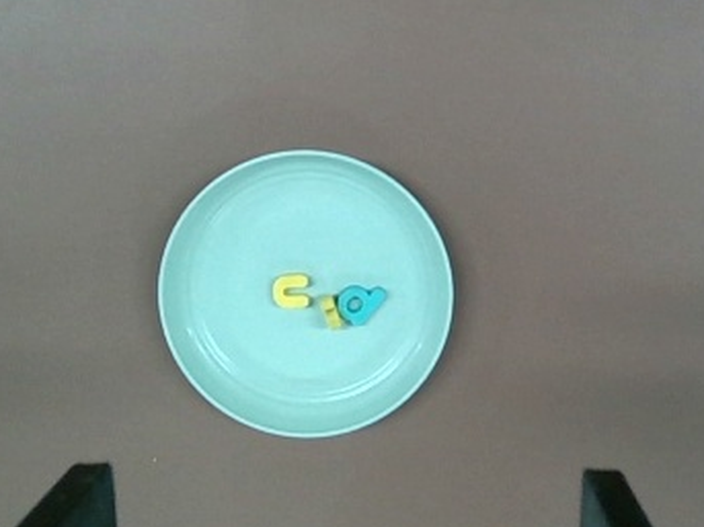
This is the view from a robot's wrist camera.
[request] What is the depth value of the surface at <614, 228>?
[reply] 0.542 metres
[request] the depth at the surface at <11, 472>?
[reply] 0.612 metres
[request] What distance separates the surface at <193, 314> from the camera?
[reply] 0.566 metres
